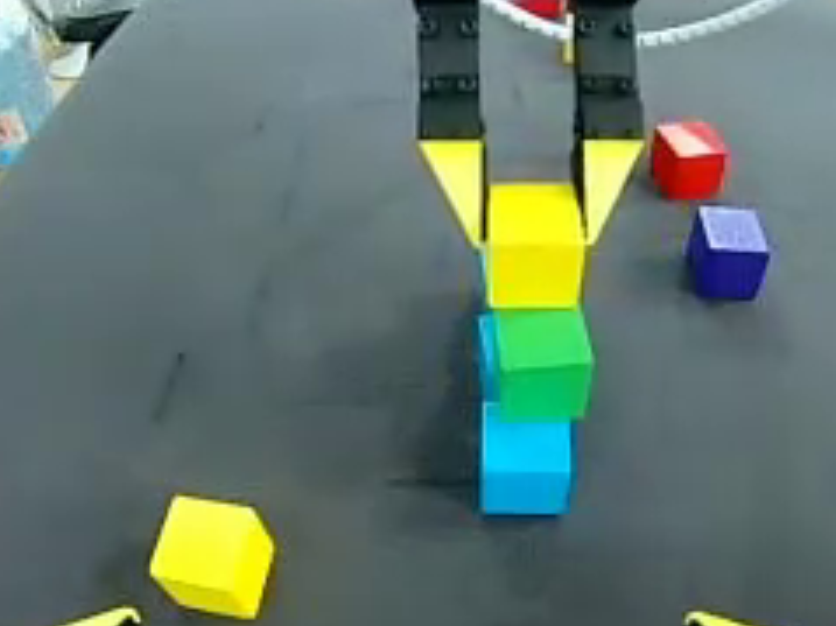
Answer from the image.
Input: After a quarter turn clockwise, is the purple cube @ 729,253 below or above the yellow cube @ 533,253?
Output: Below.
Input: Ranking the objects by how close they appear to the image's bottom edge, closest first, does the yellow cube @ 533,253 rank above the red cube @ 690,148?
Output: Yes.
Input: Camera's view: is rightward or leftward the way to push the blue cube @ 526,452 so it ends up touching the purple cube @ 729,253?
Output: Rightward.
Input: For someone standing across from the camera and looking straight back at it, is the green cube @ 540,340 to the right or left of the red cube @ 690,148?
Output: Right.
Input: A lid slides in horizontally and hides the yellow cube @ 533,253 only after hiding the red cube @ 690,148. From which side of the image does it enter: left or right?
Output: Right.
